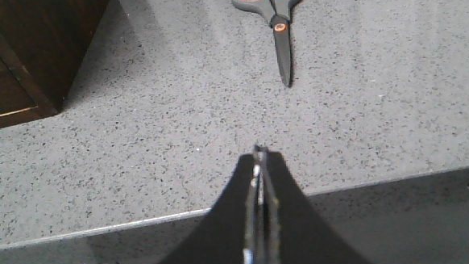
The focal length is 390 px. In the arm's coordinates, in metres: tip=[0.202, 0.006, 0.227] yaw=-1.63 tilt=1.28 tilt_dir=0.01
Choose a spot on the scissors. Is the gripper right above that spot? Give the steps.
Scissors: at (272, 17)
Going straight down, the gripper lands: below the picture
Error right in the picture ≈ -0.010 m
Error up in the picture ≈ 0.281 m
Picture right, in the arm's axes = (cos(yaw), sin(yaw)) = (cos(-1.63), sin(-1.63)) = (-0.059, -0.998)
Picture up, in the arm's axes = (-sin(yaw), cos(yaw)) = (0.998, -0.059)
Move = error right · picture right + error up · picture up = -0.010 · (-0.059, -0.998) + 0.281 · (0.998, -0.059) = (0.281, -0.007) m
Target = tip + move = (0.202, 0.006) + (0.281, -0.007) = (0.483, -0.001) m
Length of the move = √(0.281² + (-0.007)²) = 0.281 m
Lined up (within 0.02 m)? 0.281 ≥ 0.02, so no
